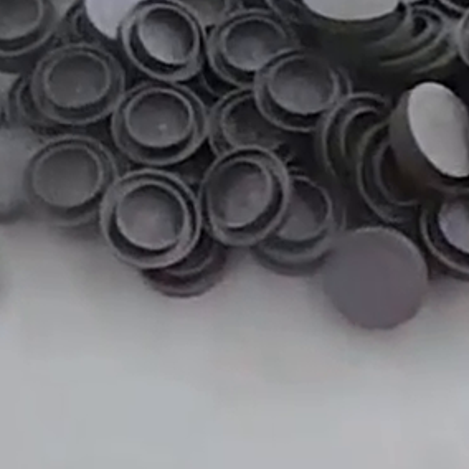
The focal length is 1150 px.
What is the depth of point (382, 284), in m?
0.372
